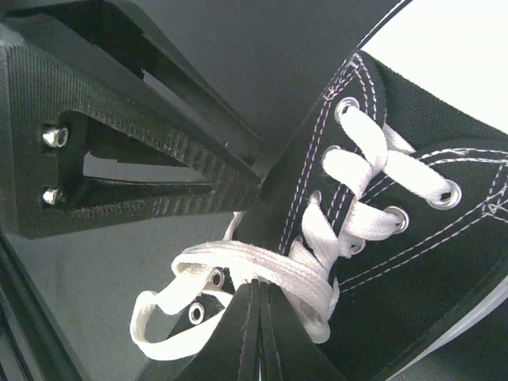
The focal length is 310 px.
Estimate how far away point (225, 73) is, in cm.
18.9
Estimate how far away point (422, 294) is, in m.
0.097
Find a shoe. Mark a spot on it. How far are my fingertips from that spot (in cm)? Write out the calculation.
Where the fingertips would meet: at (259, 299), depth ≈ 9.6 cm
Shoe: at (382, 208), depth ≈ 10.1 cm
Forward = object depth − fingertip depth = 10.1 − 9.6 = 0.5 cm
Right of the fingertips ≈ 4.0 cm
Down from the fingertips ≈ -2.8 cm
Distance = √(forward² + right² + down²) = √(0.5² + 4.0² + (-2.8)²) = 4.9 cm
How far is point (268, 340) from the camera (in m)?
0.065
